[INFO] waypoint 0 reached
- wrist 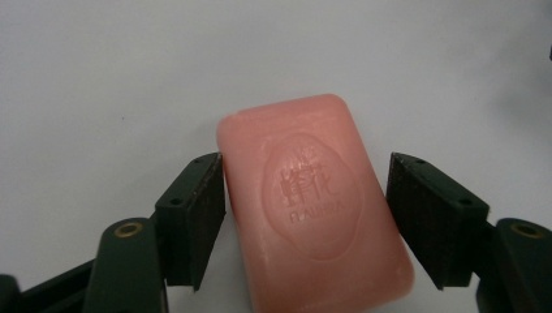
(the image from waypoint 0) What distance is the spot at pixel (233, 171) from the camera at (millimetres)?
87 millimetres.
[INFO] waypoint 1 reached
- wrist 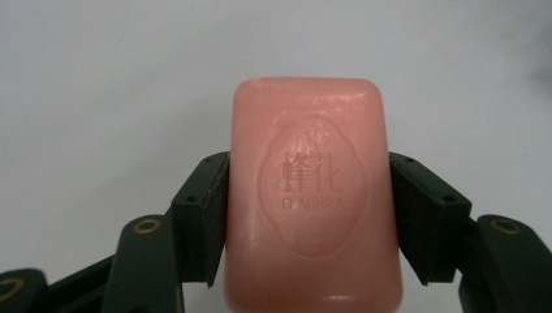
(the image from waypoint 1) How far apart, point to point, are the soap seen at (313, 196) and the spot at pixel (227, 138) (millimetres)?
89 millimetres.
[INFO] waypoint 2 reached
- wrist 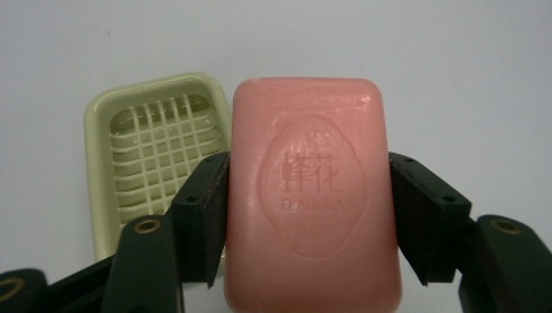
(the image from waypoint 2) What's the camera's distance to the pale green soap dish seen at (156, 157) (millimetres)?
176 millimetres.
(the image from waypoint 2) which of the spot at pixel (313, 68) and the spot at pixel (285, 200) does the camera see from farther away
The spot at pixel (313, 68).
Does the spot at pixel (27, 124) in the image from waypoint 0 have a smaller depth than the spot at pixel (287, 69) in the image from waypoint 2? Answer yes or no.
Yes.
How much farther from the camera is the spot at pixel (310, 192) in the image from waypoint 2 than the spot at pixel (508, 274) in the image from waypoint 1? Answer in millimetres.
26 millimetres.
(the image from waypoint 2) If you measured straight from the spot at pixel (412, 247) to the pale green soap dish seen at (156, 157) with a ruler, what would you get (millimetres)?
151 millimetres.
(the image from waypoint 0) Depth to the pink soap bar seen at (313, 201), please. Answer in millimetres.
81 millimetres.
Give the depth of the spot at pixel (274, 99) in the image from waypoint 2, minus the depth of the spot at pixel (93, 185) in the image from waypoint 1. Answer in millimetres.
-58 millimetres.
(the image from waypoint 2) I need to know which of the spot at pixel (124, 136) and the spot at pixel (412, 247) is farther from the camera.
The spot at pixel (124, 136).
